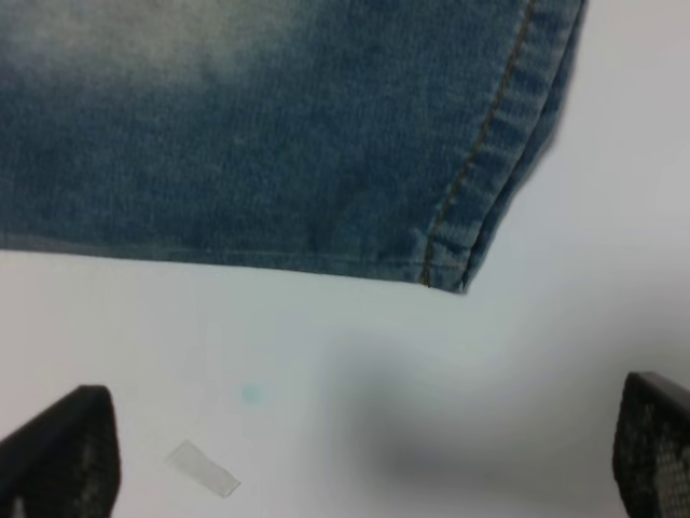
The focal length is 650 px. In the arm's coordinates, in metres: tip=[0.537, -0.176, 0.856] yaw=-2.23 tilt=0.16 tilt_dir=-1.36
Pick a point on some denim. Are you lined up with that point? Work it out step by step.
Denim: at (339, 137)
Spot straight below the gripper: (320, 257)
Gap right in the image ≈ 0.007 m
Gap up in the image ≈ 0.045 m
Image right, in the arm's axes = (cos(yaw), sin(yaw)) = (cos(-2.23), sin(-2.23)) = (-0.612, -0.790)
Image up, in the arm's axes = (-sin(yaw), cos(yaw)) = (0.790, -0.612)
Move = gap right * image right + gap up * image up = 0.007 * (-0.612, -0.790) + 0.045 * (0.790, -0.612) = (0.031, -0.033) m
Target = tip + move = (0.537, -0.176) + (0.031, -0.033) = (0.568, -0.209) m
Distance to move = sqrt(0.031^2 + (-0.033)^2) = 0.045 m
Lined up (within 0.02 m)? 0.045 >= 0.02, so no
